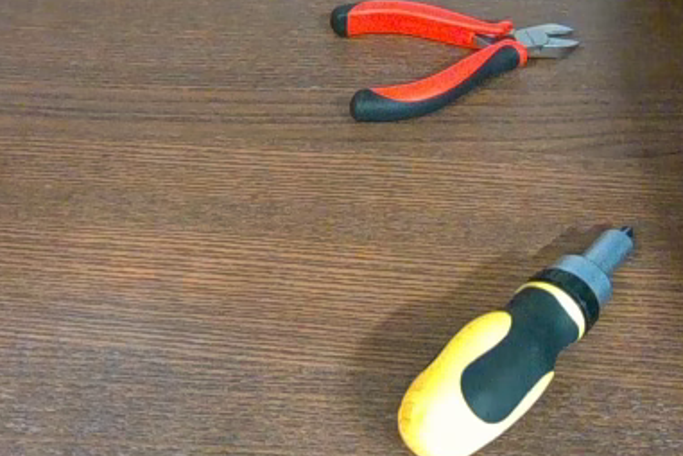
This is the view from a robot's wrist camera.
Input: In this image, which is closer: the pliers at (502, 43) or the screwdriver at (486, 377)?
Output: The screwdriver
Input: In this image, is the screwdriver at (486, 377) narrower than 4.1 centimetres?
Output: Yep
